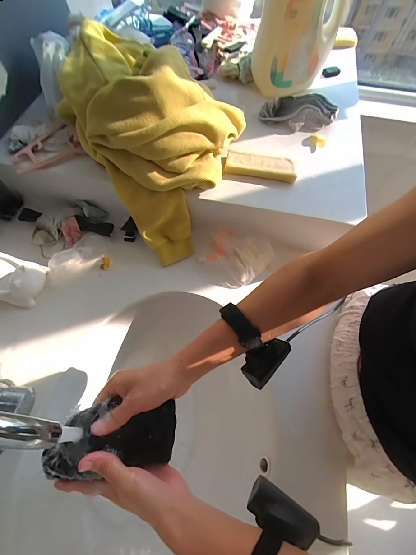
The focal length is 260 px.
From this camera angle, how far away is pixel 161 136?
39.0 centimetres

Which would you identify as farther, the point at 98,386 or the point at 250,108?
the point at 250,108

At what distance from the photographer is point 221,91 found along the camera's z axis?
2.076ft

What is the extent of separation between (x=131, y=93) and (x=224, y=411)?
662mm

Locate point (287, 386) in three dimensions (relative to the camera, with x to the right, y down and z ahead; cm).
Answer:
(13.8, 18.9, 45.5)

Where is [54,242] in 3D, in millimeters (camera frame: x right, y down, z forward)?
(-307, -70, 526)

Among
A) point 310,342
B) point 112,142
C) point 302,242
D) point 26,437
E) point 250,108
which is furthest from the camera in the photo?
point 250,108

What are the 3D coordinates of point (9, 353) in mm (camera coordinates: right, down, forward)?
(-329, 126, 435)

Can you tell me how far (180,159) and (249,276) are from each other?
0.234 m

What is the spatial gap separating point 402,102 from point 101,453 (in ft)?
4.441

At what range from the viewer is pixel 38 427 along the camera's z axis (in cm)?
21.8

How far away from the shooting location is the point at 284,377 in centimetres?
46.0

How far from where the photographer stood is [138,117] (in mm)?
384

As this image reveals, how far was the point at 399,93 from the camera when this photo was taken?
941 mm

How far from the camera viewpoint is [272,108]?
562 millimetres

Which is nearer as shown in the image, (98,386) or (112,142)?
(112,142)

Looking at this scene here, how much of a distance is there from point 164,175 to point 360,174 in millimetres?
372

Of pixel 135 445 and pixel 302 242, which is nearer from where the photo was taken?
pixel 135 445

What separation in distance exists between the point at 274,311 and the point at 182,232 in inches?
10.38

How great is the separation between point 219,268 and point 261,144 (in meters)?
0.269

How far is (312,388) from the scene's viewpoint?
1.459 ft

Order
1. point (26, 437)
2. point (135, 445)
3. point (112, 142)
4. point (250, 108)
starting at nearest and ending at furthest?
1. point (26, 437)
2. point (135, 445)
3. point (112, 142)
4. point (250, 108)

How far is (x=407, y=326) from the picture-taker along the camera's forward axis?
0.271m
